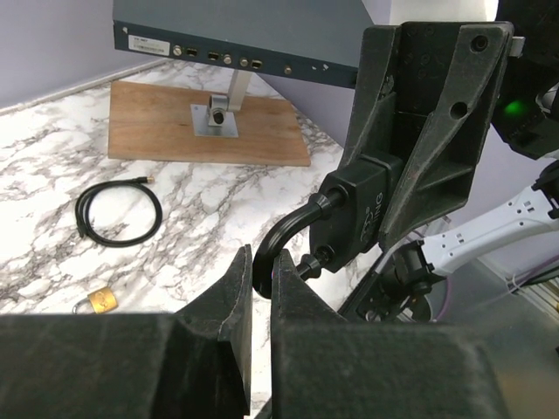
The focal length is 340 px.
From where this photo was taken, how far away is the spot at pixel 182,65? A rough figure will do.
about 0.88 m
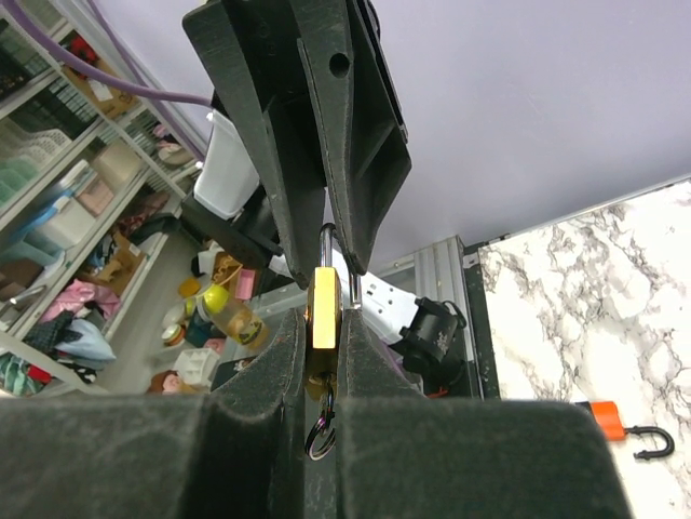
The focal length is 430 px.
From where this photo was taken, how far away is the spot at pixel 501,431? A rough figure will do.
about 0.03 m
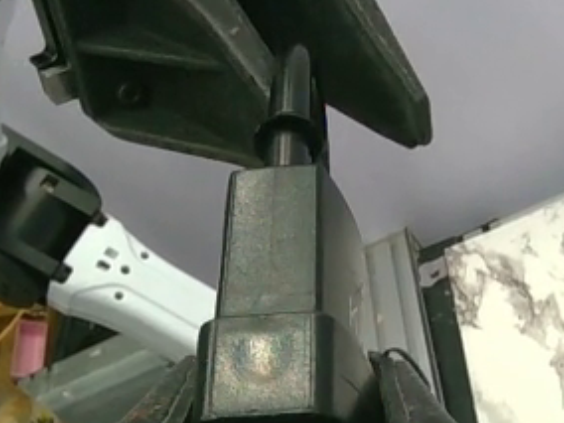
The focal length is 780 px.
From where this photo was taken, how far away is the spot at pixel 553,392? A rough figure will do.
about 0.61 m
